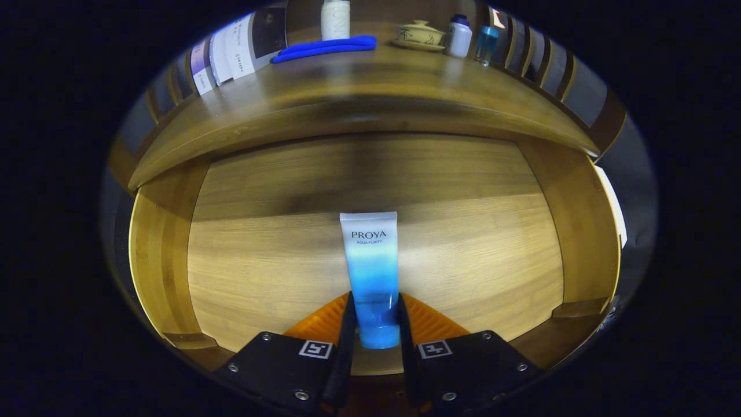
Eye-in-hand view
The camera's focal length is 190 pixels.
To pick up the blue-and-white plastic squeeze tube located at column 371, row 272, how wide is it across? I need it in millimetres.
Something like 34 mm.
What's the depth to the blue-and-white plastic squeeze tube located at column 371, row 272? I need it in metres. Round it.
It's 0.12 m away.
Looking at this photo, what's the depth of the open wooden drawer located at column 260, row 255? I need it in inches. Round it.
Estimated at 6 in.
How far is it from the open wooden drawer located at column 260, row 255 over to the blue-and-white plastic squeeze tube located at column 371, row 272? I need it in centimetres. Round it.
About 11 cm apart.
